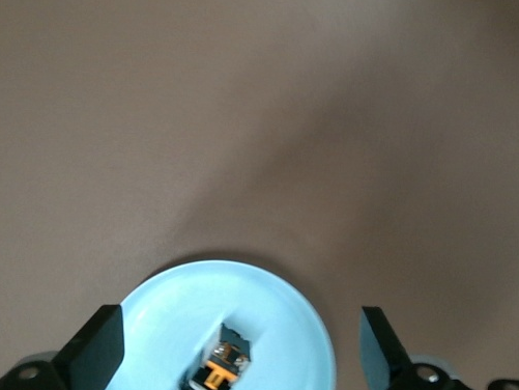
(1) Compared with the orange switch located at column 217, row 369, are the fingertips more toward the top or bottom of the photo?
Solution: The fingertips are nearer the top of the photo than the orange switch located at column 217, row 369.
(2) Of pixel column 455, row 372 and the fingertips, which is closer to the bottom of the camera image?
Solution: Pixel column 455, row 372 is nearer the bottom of the camera image than the fingertips.
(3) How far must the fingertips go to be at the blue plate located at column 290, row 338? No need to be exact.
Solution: Distance is 18 centimetres.
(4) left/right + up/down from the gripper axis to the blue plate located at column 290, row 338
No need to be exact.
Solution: It's 3 centimetres right and 8 centimetres down in the gripper's frame.
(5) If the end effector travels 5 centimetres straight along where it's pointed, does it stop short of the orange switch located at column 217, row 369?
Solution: Yes
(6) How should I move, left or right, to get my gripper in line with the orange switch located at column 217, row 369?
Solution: Left for the orange switch located at column 217, row 369.
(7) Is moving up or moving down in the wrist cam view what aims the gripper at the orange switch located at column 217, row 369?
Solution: Down, in its own frame.
